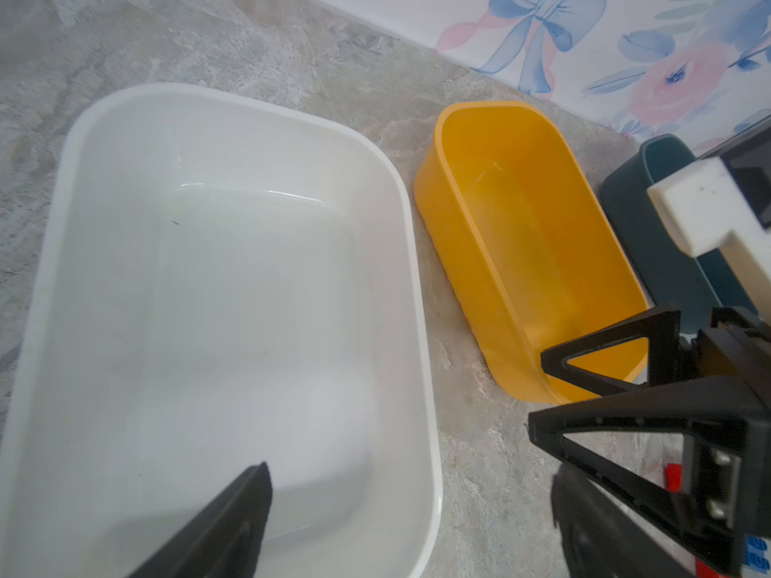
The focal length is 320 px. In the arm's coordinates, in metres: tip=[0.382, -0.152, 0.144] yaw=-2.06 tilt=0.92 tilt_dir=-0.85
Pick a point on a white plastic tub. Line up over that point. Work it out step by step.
White plastic tub: pixel (223, 344)
Where the gripper would land: (322, 456)
Error right in the image ≈ -0.065 m
Error up in the image ≈ 0.061 m
Image right, in the arm's axes = (cos(yaw), sin(yaw)) = (cos(-2.06), sin(-2.06)) = (-0.470, -0.883)
Image up, in the arm's axes = (-sin(yaw), cos(yaw)) = (0.883, -0.470)
Move = error right × image right + error up × image up = -0.065 × (-0.470, -0.883) + 0.061 × (0.883, -0.470) = (0.084, 0.029) m
Goal = tip + move = (0.382, -0.152) + (0.084, 0.029) = (0.466, -0.123) m
Length of the move = √(0.084² + 0.029²) = 0.089 m
Lined up to begin with (within 0.02 m)? 0.089 ≥ 0.02, so no
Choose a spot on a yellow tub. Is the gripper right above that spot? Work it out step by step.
Yellow tub: pixel (541, 278)
Where the gripper would land: (322, 456)
Error right in the image ≈ 0.212 m
Error up in the image ≈ 0.150 m
Image right, in the arm's axes = (cos(yaw), sin(yaw)) = (cos(-2.06), sin(-2.06)) = (-0.470, -0.883)
Image up, in the arm's axes = (-sin(yaw), cos(yaw)) = (0.883, -0.470)
Move = error right × image right + error up × image up = 0.212 × (-0.470, -0.883) + 0.150 × (0.883, -0.470) = (0.033, -0.258) m
Goal = tip + move = (0.382, -0.152) + (0.033, -0.258) = (0.415, -0.410) m
Length of the move = √(0.033² + (-0.258)²) = 0.260 m
Lined up (within 0.02 m)? 0.260 ≥ 0.02, so no
